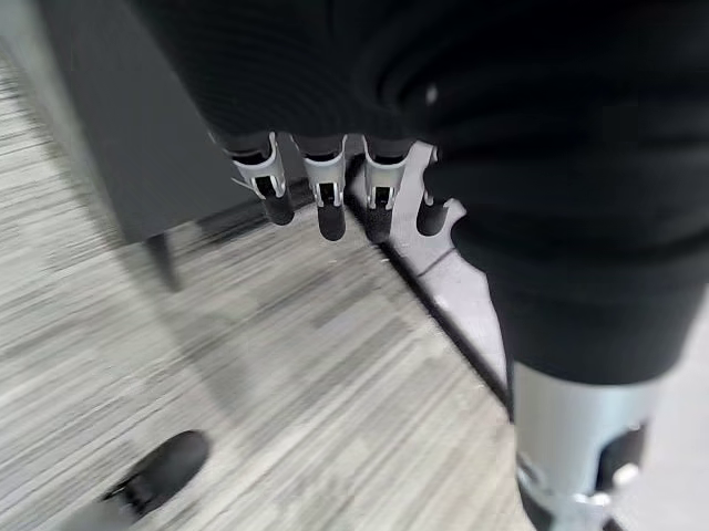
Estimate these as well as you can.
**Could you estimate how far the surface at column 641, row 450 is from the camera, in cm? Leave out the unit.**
8.3

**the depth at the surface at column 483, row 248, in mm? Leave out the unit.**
70

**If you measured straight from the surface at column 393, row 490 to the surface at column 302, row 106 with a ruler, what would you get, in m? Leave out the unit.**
0.662

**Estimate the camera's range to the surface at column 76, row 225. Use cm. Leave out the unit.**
58.3

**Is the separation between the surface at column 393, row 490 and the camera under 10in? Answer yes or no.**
No.

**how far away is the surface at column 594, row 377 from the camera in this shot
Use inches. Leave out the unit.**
2.8

